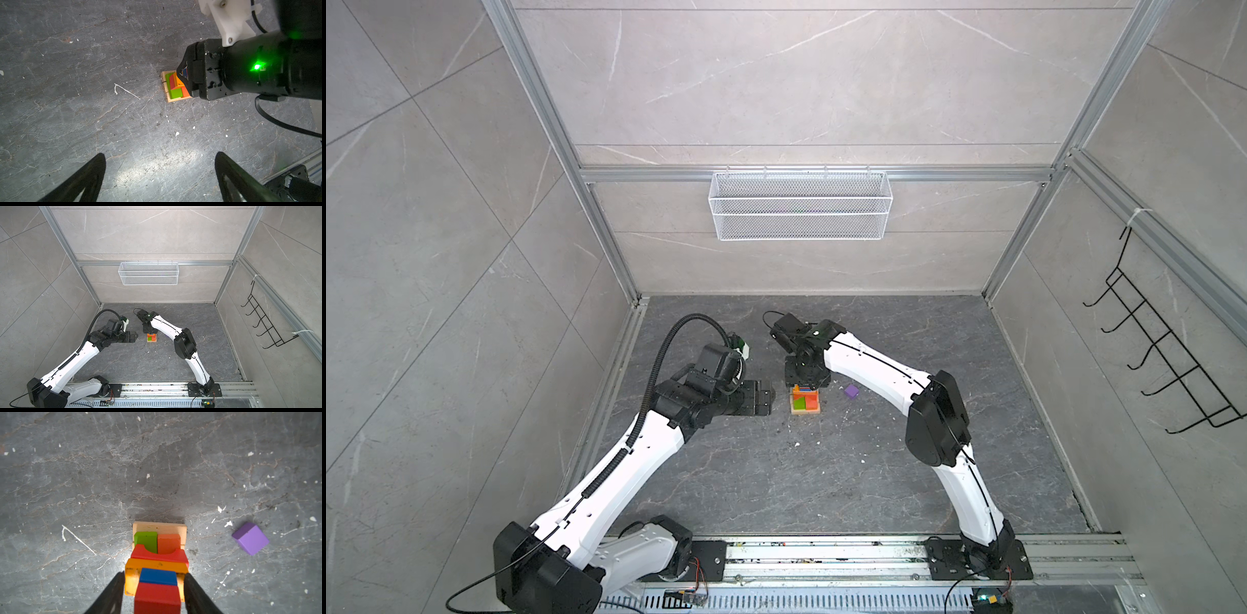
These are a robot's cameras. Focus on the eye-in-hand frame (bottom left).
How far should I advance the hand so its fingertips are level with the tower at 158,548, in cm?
Roughly 5 centimeters.
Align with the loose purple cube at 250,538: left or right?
It's right for the loose purple cube at 250,538.
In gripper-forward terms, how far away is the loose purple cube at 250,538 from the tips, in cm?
6 centimeters or so.
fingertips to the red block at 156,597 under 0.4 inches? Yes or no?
no
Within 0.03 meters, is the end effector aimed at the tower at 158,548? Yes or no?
yes
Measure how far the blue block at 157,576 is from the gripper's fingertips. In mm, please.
8 millimeters from the fingertips.
